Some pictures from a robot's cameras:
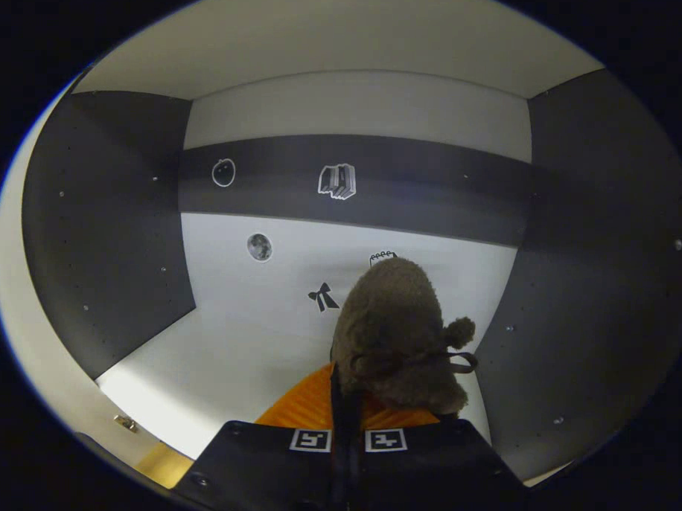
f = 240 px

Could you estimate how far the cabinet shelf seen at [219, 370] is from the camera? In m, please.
Approx. 0.251m
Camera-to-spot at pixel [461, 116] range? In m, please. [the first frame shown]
Approx. 0.204m
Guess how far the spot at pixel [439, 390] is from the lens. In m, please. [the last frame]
Approx. 0.087m
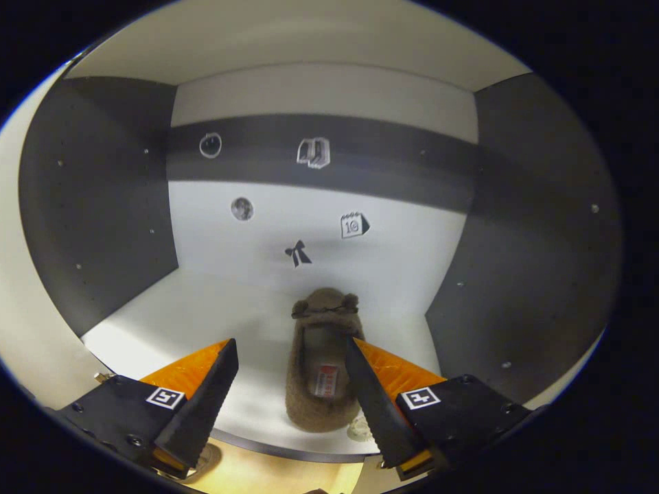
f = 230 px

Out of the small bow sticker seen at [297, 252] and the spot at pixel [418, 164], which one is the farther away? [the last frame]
The small bow sticker seen at [297, 252]
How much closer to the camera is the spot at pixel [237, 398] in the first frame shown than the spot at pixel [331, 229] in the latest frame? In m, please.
0.099m
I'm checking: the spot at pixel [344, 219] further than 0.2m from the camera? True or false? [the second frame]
True
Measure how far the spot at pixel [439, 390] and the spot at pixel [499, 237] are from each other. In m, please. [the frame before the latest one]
Approx. 0.228m
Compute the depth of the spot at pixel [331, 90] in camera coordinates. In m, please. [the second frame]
Approx. 0.229m
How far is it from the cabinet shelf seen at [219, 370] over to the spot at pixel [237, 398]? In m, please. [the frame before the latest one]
Approx. 0.060m
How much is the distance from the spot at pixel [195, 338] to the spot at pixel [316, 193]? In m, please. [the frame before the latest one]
Approx. 0.308m
